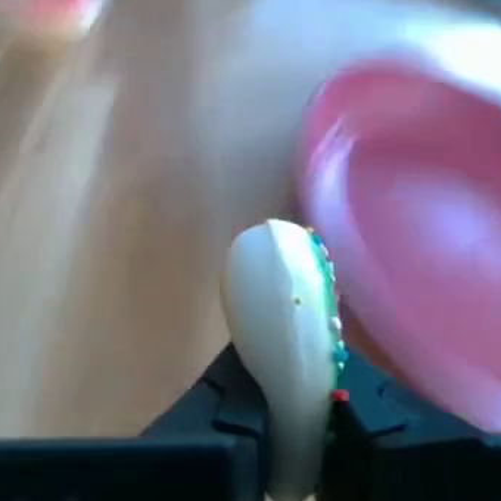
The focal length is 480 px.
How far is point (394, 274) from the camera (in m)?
0.191
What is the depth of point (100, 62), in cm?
21.1
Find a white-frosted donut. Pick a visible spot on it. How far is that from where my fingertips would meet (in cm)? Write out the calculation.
Where the fingertips would meet: at (283, 336), depth: about 10.9 cm
White-frosted donut: at (279, 285), depth: about 8.1 cm
Forward = object depth - fingertip depth = 8.1 - 10.9 = -2.8 cm
Right of the fingertips: about -0.3 cm
Down from the fingertips: about -1.3 cm
Total distance = sqrt(forward^2 + right^2 + down^2) = sqrt((-2.8)^2 + (-0.3)^2 + (-1.3)^2) = 3.1 cm
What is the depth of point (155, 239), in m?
0.168
